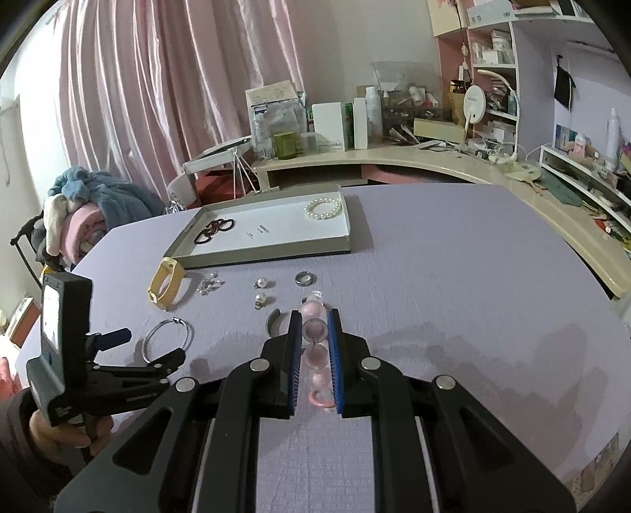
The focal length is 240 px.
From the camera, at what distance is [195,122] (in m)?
0.97

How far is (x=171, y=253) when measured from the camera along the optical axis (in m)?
0.36

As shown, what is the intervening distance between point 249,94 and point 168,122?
0.46m

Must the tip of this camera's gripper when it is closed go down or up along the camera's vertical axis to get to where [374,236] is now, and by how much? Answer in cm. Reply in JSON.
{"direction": "up", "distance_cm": 6.6}

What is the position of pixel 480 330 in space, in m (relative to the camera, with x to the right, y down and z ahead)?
(0.169, 0.076, 0.198)

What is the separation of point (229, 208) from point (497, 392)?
1.749ft

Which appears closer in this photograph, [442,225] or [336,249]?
[336,249]

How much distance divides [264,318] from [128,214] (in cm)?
111.5

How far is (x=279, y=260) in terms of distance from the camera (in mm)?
336

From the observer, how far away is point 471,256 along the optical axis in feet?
0.94

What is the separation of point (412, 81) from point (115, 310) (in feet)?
4.39

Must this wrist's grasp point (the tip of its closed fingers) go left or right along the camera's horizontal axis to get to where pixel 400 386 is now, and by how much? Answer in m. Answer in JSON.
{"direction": "right", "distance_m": 0.024}

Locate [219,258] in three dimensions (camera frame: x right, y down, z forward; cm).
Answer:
(-13.9, 0.3, 33.4)

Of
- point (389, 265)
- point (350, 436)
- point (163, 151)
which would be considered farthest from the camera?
point (163, 151)

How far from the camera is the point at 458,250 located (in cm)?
29.9

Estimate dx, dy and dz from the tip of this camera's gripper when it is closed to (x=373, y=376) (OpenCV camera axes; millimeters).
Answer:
(17, 1, -61)

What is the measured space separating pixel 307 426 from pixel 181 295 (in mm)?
246

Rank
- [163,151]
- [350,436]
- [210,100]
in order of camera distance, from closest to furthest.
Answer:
[350,436] → [210,100] → [163,151]

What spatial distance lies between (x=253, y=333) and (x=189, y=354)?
0.258 ft

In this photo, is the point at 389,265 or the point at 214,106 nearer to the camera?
the point at 389,265

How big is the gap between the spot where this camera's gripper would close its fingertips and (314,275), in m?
0.17

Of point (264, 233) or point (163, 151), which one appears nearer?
point (264, 233)

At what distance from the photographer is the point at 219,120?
95.5 centimetres

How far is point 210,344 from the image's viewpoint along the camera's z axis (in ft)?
0.77

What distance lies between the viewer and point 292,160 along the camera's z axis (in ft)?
2.64

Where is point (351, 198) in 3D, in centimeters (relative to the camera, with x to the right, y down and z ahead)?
(7.2, -11.4, 46.5)

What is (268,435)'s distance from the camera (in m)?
0.15
